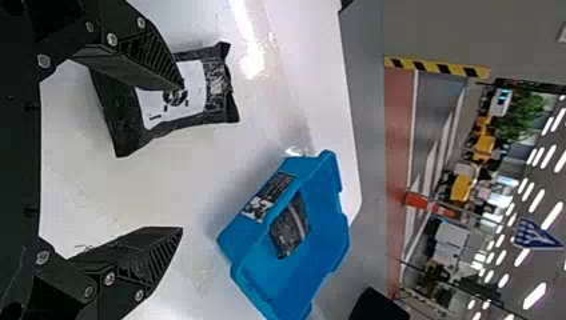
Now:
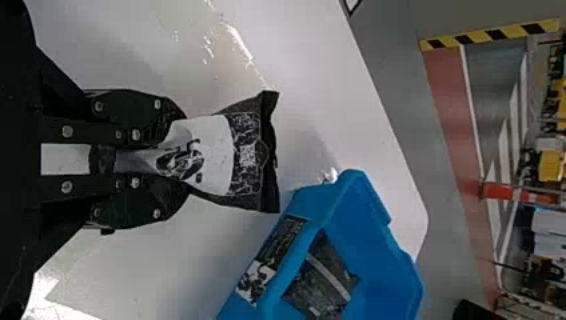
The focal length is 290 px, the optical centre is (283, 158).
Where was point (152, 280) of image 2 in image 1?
[200, 193]
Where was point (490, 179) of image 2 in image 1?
[413, 189]
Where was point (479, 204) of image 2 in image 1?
[401, 209]
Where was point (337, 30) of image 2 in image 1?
[334, 53]
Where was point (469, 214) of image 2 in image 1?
[390, 216]
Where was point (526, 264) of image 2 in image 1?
[424, 266]
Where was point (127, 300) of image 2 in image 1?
[186, 201]
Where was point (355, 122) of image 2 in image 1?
[331, 119]
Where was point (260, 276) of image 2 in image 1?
[261, 205]
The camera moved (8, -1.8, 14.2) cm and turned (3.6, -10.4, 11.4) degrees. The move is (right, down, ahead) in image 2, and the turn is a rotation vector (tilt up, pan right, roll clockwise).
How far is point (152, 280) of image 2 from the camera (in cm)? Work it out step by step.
Same point in image 1: (200, 193)
Lens distortion: small
Without the rotation = (200, 193) rotated by (-3.6, 10.4, -11.4) degrees = (264, 220)
Parallax in x = 264 − 152 = 112 px
Pixels from centre = 264 − 283 = -19 px
Depth = (focal length × move right − pixels from centre × move ahead) ÷ parallax = (290 × 8 − (-19) × 14.2) ÷ 112 = (2320 − (-269.8)) ÷ 112 = 2589.8 ÷ 112 = 23.1 cm
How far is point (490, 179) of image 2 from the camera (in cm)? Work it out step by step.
Same point in image 1: (413, 189)
Lens distortion: small
Without the rotation = (413, 189) rotated by (-3.6, 10.4, -11.4) degrees = (490, 177)
Parallax in y = 177 − 179 = -2 px, too small to triangulate
Estimated depth ≈ 475.4 cm
